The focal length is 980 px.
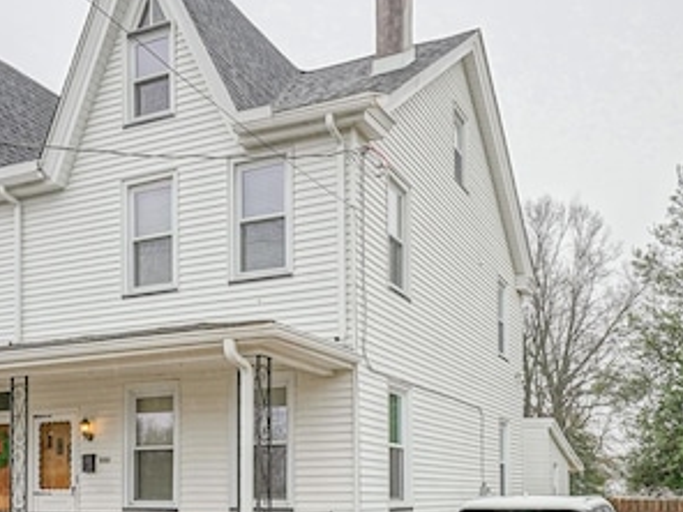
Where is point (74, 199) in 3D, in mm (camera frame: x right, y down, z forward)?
(-4078, -883, 14690)

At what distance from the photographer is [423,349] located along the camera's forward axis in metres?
15.3

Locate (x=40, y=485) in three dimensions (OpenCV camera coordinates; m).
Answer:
(-4.51, 3.45, 14.09)

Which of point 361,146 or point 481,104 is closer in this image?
point 361,146

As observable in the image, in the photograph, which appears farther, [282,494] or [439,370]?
[439,370]

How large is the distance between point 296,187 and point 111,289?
3225mm

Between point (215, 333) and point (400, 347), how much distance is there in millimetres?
4255

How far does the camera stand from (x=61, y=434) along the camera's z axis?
14.1 m

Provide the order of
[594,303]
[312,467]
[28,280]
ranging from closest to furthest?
[312,467] < [28,280] < [594,303]

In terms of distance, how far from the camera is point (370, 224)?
13.3 m

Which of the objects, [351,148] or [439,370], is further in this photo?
[439,370]

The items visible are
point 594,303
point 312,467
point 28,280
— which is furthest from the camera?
point 594,303

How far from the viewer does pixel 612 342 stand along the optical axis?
3571 centimetres

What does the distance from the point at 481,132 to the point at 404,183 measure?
553 centimetres

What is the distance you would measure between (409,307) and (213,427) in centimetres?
349

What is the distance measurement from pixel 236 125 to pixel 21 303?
4530 mm

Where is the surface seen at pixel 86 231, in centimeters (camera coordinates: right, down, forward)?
(-386, -38, 1451)

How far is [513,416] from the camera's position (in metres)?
21.5

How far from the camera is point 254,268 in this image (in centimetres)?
1339

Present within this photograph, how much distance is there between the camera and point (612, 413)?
35.5 meters

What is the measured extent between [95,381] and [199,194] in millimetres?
3116

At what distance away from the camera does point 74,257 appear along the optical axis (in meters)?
14.5

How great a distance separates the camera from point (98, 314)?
14.1m
